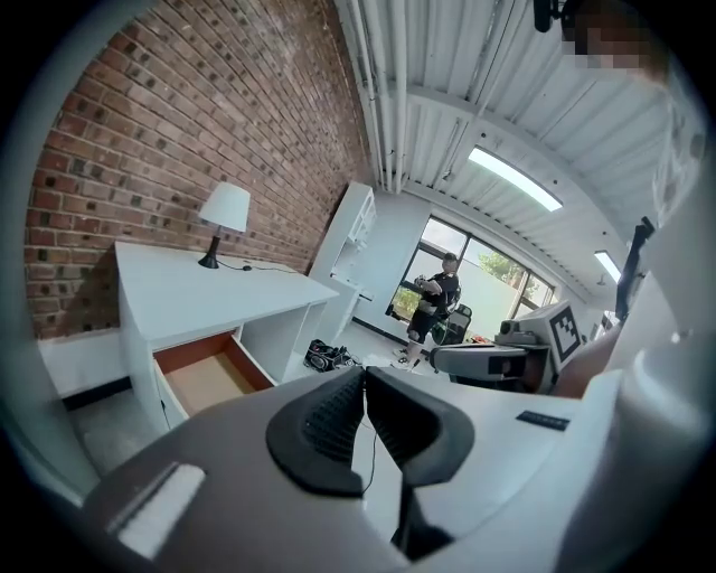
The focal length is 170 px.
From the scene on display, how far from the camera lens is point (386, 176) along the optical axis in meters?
2.603

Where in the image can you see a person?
[431, 309]

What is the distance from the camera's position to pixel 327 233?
1916 millimetres

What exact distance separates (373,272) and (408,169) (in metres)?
1.990

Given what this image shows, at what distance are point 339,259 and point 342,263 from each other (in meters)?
0.120

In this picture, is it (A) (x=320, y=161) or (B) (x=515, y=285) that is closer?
(A) (x=320, y=161)

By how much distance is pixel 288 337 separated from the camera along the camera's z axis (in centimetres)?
106.3

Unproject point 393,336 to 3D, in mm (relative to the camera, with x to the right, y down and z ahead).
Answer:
(617, 975, 3123)

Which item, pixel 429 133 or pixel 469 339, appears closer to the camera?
pixel 429 133

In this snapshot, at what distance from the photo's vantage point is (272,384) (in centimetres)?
47.8

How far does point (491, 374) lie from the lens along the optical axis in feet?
0.457

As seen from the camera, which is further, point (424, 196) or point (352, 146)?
point (424, 196)

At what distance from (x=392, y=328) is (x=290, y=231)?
8.170 feet

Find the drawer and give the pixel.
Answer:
(208, 376)

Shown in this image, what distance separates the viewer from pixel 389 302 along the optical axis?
3123 millimetres

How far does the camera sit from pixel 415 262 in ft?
10.713

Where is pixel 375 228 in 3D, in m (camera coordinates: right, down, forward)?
(0.272, -1.067, 3.089)

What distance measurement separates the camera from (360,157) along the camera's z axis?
185.8 centimetres

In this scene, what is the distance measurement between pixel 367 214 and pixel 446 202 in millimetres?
1742
